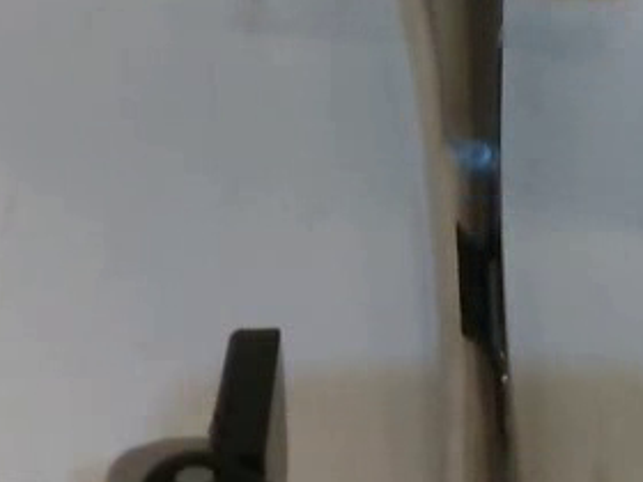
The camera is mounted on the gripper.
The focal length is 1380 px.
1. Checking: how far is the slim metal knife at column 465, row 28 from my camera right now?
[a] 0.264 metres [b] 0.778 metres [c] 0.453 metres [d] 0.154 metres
a
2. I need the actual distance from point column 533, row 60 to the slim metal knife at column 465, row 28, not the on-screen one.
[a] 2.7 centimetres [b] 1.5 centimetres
b
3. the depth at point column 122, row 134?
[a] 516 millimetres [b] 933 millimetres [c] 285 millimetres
c
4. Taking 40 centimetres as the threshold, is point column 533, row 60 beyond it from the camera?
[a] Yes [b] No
b
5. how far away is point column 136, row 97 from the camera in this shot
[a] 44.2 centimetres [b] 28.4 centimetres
b
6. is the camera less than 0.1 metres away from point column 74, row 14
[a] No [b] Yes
a
